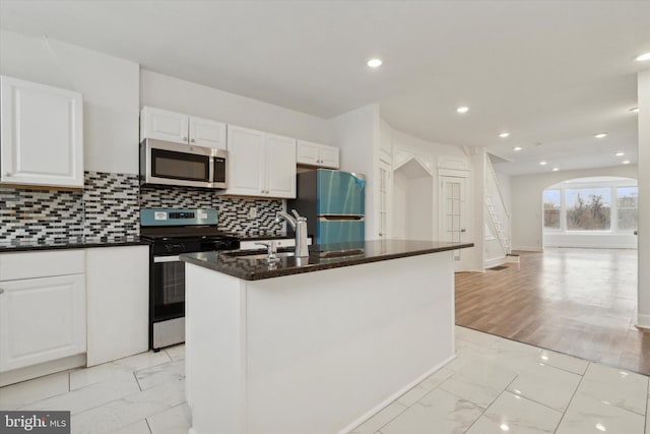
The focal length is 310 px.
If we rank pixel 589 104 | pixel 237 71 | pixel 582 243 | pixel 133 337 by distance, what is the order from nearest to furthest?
pixel 133 337
pixel 237 71
pixel 589 104
pixel 582 243

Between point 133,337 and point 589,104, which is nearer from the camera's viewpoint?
point 133,337

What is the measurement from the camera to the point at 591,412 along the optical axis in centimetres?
183

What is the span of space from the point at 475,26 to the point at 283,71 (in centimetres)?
177

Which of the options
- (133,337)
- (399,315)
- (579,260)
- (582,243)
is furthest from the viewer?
(582,243)

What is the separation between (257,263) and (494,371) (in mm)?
2037

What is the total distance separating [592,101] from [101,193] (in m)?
5.79

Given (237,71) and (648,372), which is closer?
(648,372)

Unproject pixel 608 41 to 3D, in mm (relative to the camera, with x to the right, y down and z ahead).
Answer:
(2441, -1511, 2695)

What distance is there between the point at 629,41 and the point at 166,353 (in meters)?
4.81

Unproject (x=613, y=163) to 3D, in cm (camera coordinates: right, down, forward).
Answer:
(824, -154, 895)

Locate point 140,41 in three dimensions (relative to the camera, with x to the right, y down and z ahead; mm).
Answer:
(-1571, -1498, 2672)

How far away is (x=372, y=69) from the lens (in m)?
3.17

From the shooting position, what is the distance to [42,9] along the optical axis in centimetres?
227

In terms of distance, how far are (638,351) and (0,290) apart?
16.0 feet

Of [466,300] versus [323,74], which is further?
[466,300]

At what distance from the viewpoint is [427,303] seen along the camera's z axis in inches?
90.4

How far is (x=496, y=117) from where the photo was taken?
4.74 metres

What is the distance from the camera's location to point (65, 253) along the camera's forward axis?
232cm

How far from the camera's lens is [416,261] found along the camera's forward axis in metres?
2.20

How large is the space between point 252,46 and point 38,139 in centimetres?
183

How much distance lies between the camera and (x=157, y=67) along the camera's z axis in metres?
3.12

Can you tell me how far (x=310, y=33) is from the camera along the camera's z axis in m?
2.56
